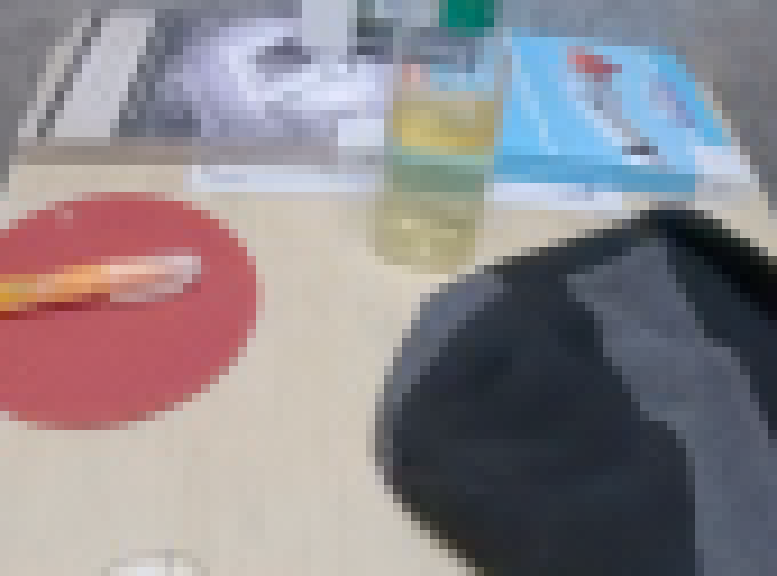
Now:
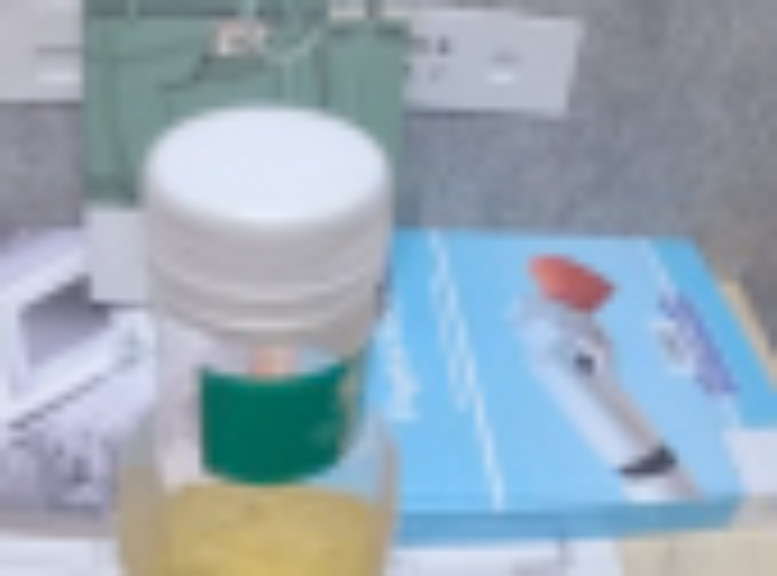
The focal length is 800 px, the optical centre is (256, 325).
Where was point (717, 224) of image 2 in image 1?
[691, 42]
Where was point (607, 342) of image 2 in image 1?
[615, 93]
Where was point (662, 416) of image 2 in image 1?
[648, 129]
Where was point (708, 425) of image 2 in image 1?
[678, 139]
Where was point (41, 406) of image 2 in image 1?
[280, 97]
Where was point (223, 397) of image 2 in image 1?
out of view
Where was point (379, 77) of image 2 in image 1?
out of view
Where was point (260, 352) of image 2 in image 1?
out of view
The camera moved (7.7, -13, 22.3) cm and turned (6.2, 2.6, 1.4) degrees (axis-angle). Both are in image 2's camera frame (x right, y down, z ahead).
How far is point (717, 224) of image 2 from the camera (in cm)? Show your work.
Same point in image 1: (691, 42)
Lens distortion: too large to triangulate
Depth by eye ≈ 40.9 cm
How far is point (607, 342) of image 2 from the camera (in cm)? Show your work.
Same point in image 1: (615, 93)
Lens distortion: too large to triangulate
Depth by eye ≈ 35.4 cm
